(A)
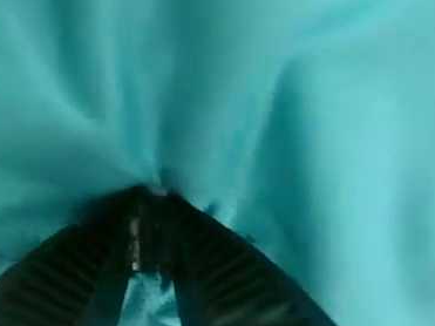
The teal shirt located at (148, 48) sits 4.6 inches from the camera.
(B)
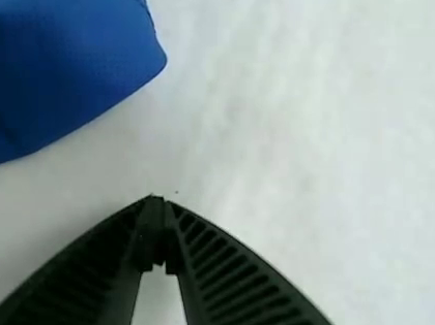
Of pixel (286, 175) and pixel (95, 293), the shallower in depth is pixel (95, 293).
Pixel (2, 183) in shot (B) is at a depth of 5.5 inches.
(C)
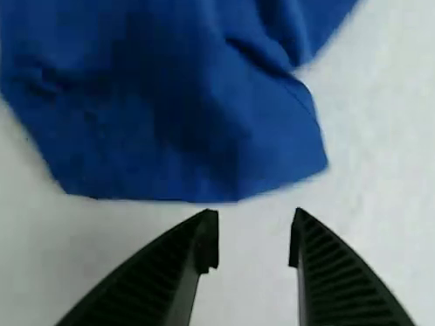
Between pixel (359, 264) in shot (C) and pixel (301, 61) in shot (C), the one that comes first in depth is pixel (359, 264) in shot (C).
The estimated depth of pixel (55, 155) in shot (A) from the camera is 4.7 inches.
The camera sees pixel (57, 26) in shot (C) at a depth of 7.3 inches.
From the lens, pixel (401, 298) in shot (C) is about 7.1 inches away.
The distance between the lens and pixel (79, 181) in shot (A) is 4.9 inches.
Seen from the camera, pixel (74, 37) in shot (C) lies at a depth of 7.2 inches.
